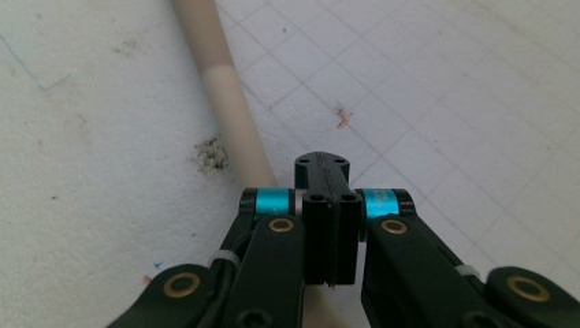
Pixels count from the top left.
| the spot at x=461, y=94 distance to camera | 5.3 inches |
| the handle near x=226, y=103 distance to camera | 5.2 inches |
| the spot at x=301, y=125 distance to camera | 5.1 inches |
